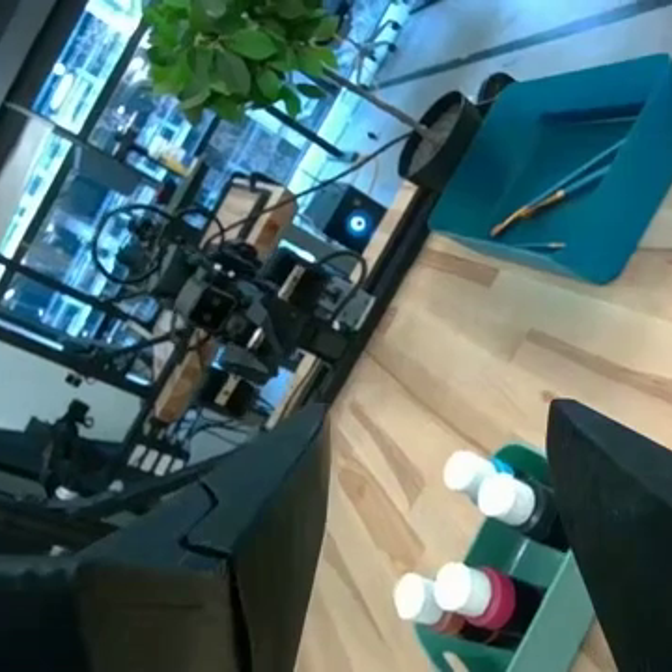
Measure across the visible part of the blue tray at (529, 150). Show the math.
Real size ≈ 19.4 cm
Opposite edges: (516, 260), (630, 61)
Apparent size = √((630 − 516)² + (260 − 61)²) = 229 px
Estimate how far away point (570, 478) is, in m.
0.10
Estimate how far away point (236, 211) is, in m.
2.20
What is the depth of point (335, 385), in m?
0.84
